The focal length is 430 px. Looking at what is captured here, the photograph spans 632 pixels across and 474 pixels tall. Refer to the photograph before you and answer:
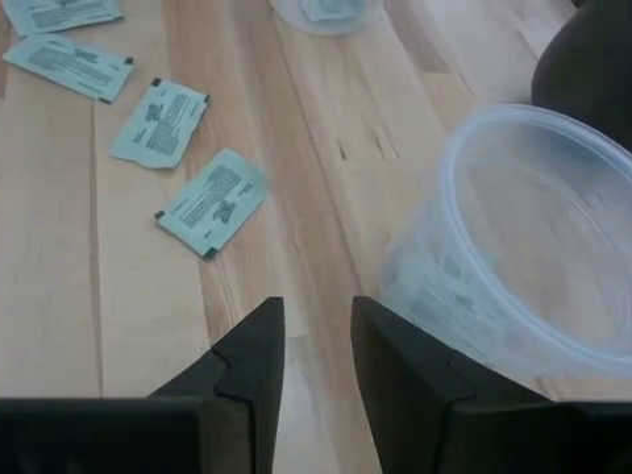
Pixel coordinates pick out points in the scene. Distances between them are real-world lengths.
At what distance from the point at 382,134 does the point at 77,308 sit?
0.663 ft

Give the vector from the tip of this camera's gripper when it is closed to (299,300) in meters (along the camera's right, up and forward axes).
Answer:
(-0.009, -0.011, 0.095)

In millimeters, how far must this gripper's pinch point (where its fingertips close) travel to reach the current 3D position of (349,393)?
96

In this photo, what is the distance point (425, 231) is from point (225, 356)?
0.11 m

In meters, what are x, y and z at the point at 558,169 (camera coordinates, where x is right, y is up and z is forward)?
(0.107, 0.030, 0.198)

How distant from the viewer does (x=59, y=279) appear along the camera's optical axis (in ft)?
0.57

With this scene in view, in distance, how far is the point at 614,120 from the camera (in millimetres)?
281

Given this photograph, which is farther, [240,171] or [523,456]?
[240,171]

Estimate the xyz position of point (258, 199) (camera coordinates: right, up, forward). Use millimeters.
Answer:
(-31, 20, 225)

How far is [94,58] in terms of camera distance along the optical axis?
237mm

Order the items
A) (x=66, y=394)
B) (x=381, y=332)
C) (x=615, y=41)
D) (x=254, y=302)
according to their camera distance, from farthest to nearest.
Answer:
(x=615, y=41)
(x=254, y=302)
(x=66, y=394)
(x=381, y=332)

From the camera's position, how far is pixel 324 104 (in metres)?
0.28

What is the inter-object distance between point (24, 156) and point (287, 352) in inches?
6.28

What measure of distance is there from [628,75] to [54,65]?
32.7cm

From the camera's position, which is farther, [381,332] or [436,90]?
[436,90]

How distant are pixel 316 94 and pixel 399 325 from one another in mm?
221

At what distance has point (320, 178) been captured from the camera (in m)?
0.24

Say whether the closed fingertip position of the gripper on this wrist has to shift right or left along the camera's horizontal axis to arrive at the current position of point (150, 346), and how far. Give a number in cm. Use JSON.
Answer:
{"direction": "left", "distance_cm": 7.0}

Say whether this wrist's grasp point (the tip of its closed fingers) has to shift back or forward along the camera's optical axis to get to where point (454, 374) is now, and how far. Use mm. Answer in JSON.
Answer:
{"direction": "back", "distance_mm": 41}

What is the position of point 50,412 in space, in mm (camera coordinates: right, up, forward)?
(-22, -15, 34)

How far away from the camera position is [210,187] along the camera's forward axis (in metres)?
0.22

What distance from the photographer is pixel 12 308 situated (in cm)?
16.4

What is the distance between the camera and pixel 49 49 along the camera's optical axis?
0.758ft

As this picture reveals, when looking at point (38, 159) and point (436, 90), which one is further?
point (436, 90)

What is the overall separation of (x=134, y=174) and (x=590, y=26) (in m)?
0.28

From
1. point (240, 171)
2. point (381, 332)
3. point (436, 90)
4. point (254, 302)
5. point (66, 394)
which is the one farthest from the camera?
point (436, 90)

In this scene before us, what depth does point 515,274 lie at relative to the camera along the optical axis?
25.3 centimetres
